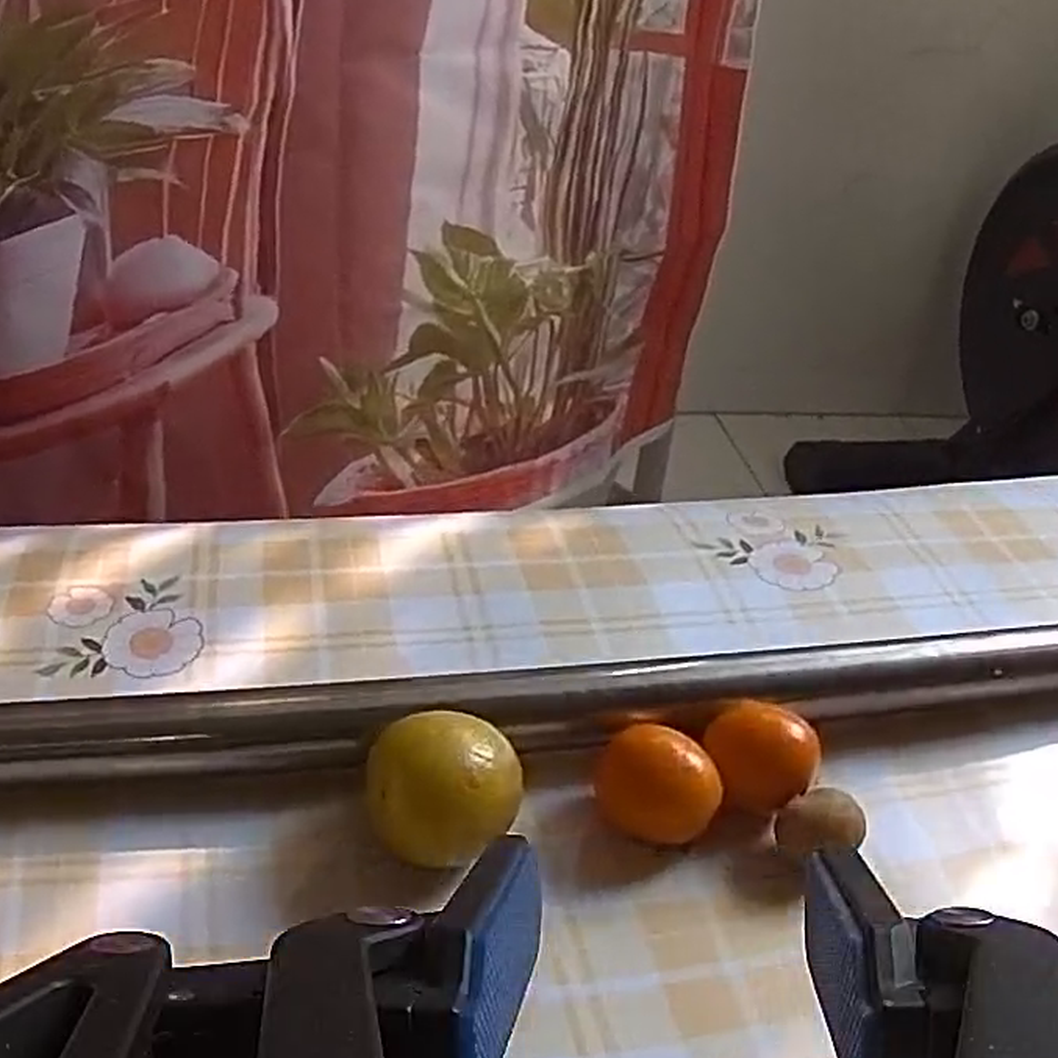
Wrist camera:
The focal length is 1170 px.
Q: the depth at the yellow fruit at (439, 769)? No need to be exact.
A: 33 centimetres
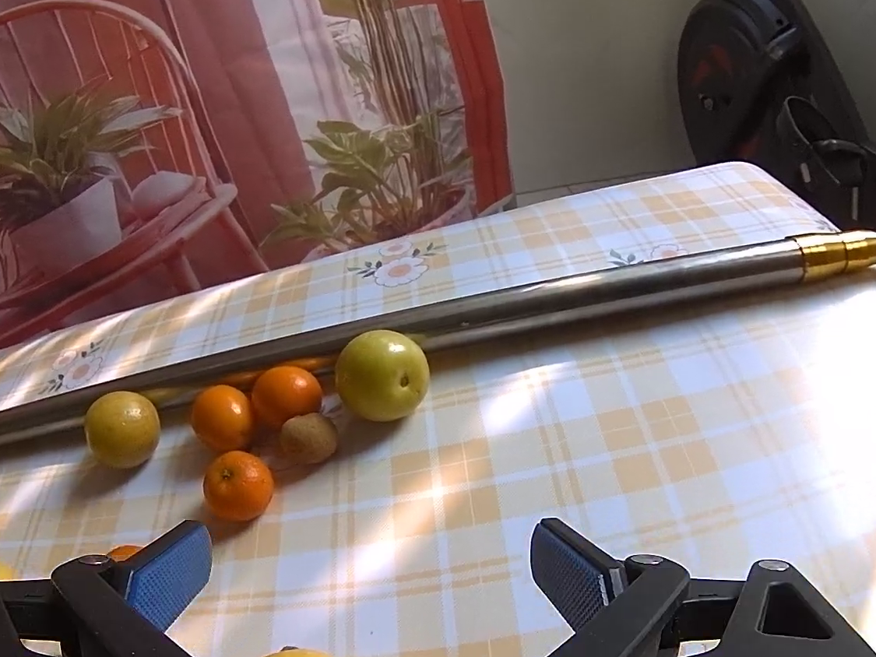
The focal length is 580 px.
Q: the depth at the yellow-green fruit at (123, 424)? No need to be exact.
A: 32 centimetres
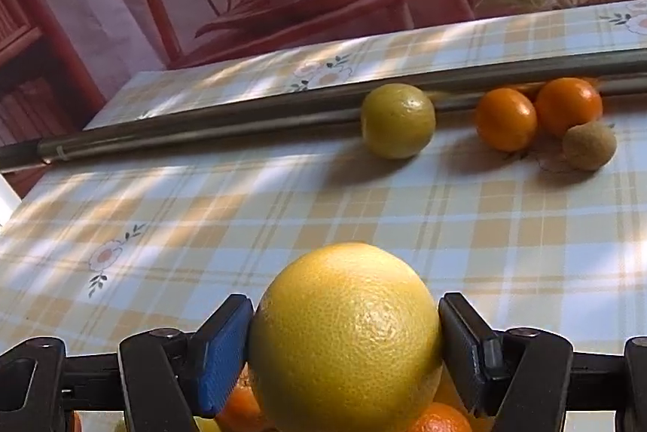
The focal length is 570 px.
Q: the depth at the big yellow fruit at (343, 357)? No need to be exact.
A: 12 centimetres
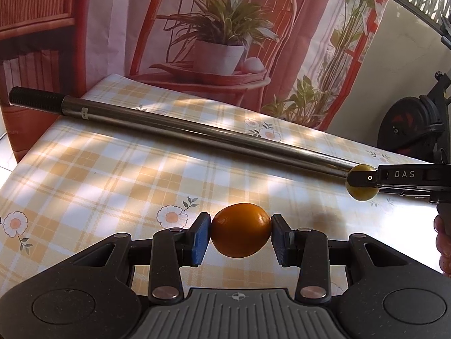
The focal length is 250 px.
Q: the depth at the orange at (240, 228)? No need to be exact.
A: 13 centimetres
